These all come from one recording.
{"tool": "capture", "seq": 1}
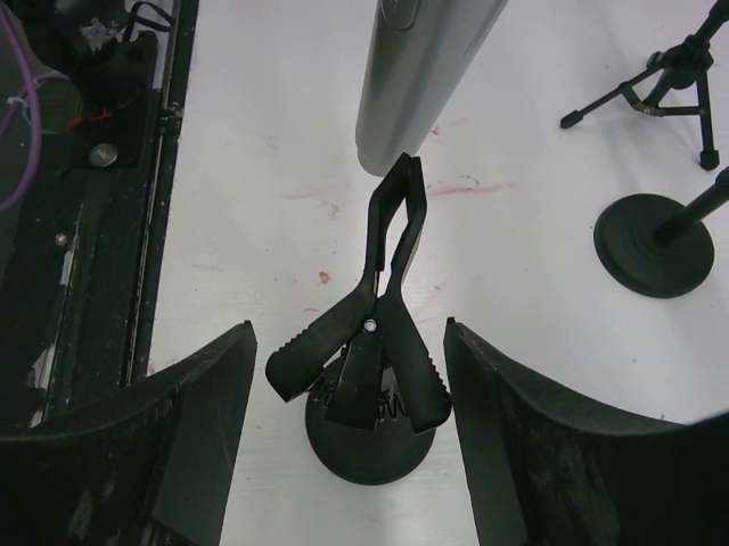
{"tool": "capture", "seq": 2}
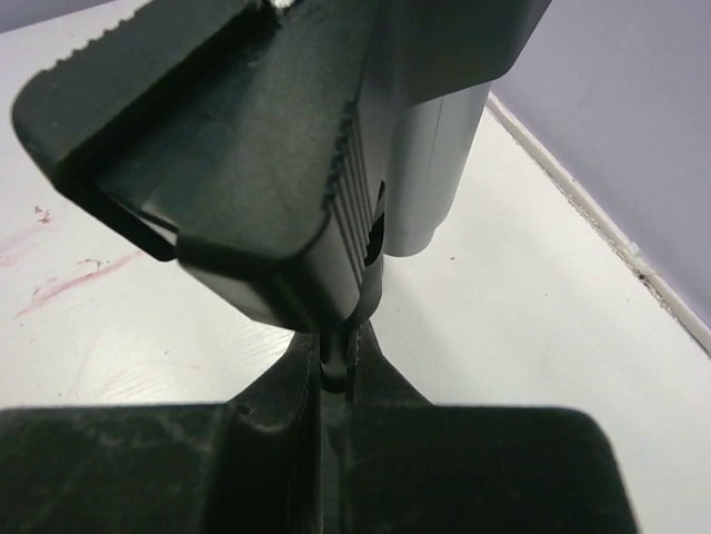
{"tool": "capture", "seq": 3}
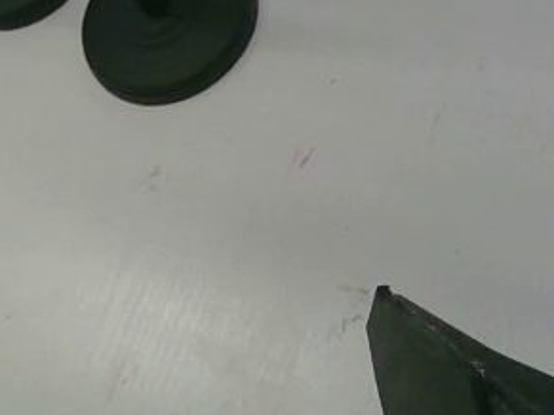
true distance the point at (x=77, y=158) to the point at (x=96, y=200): 0.032 m
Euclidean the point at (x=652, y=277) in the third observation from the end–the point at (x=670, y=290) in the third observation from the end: 0.020 m
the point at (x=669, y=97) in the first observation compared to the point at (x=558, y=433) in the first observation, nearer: the point at (x=558, y=433) in the first observation
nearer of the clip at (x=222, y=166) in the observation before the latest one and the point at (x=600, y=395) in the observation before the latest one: the clip at (x=222, y=166) in the observation before the latest one
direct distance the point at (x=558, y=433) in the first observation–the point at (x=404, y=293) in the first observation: 0.361 m
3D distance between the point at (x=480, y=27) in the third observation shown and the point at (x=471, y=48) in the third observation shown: 0.013 m
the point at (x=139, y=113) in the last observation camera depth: 0.433 m
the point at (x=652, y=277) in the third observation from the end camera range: 0.413 m
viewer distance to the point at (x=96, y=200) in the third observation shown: 0.420 m
